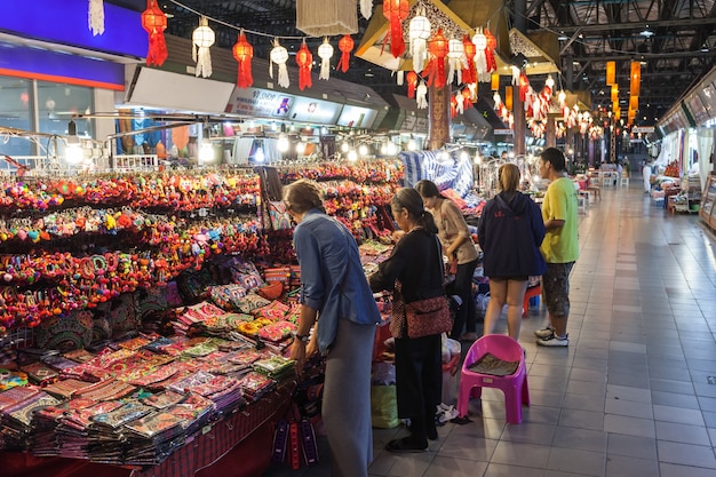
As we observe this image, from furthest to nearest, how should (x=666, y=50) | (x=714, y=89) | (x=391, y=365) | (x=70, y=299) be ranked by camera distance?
1. (x=666, y=50)
2. (x=714, y=89)
3. (x=391, y=365)
4. (x=70, y=299)

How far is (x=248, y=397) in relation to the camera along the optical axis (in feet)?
12.3

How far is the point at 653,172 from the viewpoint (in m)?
41.4

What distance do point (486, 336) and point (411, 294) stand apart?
3.79ft

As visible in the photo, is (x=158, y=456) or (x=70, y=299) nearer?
(x=158, y=456)

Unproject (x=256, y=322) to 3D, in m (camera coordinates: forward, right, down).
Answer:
(4.86, -0.73, 0.60)

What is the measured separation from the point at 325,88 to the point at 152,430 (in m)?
15.2

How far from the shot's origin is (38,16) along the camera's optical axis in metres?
7.93

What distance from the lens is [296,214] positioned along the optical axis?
142 inches

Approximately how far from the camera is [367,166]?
8.13m

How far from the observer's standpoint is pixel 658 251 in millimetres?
12703

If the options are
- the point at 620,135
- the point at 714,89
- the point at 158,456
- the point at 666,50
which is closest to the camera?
the point at 158,456

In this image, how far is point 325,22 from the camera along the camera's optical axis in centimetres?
516

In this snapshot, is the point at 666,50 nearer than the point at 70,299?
No

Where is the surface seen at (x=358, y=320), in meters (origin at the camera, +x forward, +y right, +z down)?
(3.46, 0.00, 0.42)

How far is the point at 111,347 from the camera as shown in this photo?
4.39m

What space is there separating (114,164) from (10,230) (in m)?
3.05

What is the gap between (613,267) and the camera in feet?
36.4

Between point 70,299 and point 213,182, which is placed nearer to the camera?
point 70,299

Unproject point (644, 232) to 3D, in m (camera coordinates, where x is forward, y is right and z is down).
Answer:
(15.52, 6.57, -0.13)

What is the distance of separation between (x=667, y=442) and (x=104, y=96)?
8725mm

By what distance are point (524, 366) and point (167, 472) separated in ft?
8.96

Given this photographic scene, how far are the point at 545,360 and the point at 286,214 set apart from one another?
2.67m
